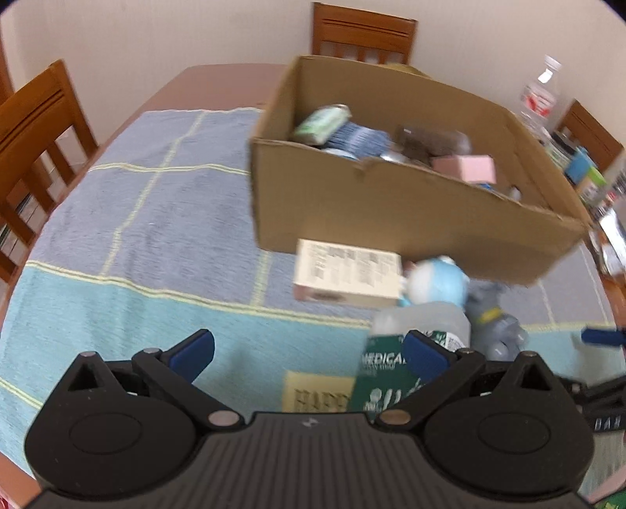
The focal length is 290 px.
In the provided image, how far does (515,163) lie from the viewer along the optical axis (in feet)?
0.90

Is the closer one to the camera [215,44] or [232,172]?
[232,172]

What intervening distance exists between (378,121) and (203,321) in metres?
0.30

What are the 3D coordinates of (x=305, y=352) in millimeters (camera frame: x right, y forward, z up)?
(-3, 193, -60)

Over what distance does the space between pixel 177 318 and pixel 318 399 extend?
115 millimetres

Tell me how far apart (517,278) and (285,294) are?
0.725 feet

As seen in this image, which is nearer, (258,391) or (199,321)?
(258,391)

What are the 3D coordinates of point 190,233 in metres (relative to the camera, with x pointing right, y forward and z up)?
(-0.103, 0.236, 0.026)

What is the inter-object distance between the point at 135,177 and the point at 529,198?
44.5 cm

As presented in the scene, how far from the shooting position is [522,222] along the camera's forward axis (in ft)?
0.55

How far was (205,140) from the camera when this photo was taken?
319mm

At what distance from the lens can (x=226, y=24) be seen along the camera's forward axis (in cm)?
77.8

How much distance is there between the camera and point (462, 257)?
0.21 metres

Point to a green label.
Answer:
(395, 352)

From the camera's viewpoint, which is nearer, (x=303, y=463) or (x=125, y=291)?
(x=303, y=463)

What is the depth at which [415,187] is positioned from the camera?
16.0cm

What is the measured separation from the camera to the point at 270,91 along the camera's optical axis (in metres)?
0.43

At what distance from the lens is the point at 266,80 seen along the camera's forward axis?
0.46m
